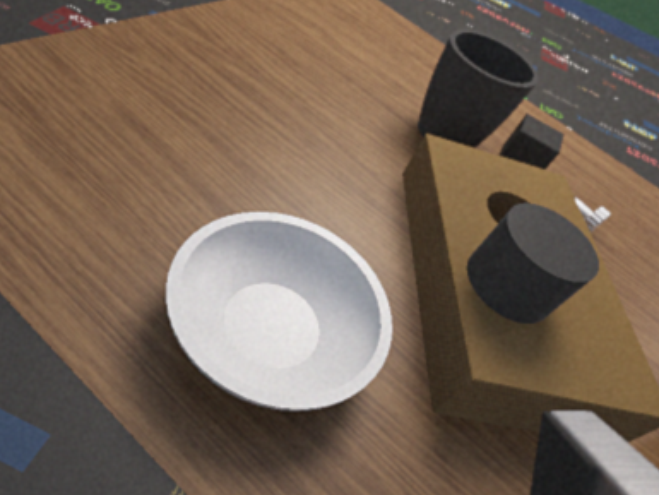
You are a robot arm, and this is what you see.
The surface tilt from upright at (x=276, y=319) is 90°.
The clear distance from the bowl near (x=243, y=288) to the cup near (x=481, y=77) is 0.14 metres.
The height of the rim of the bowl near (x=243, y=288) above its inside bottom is 0.02 metres.
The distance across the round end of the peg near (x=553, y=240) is 0.04 metres.
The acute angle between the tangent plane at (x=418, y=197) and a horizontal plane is 90°.
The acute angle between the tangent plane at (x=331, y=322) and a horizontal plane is 29°.
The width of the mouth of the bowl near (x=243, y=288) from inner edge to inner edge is 0.08 metres.
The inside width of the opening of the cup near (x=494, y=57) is 0.05 metres.
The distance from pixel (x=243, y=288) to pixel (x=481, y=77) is 0.19 metres.
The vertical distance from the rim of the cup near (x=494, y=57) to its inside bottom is 0.05 metres.
